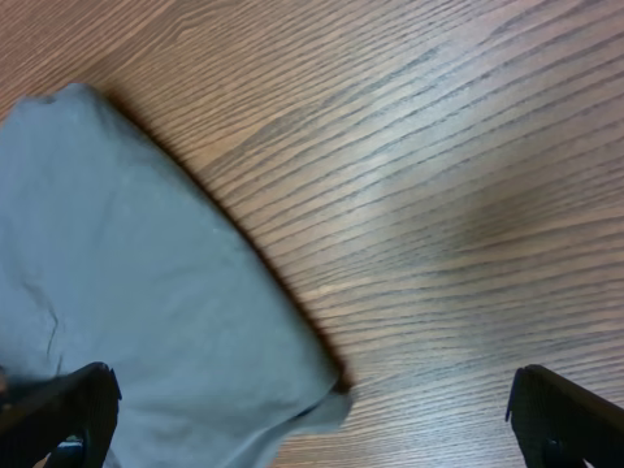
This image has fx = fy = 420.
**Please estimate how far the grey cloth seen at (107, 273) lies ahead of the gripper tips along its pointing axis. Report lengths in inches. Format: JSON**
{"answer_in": 9.1}

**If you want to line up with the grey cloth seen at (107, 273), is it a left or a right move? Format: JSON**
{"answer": "left"}

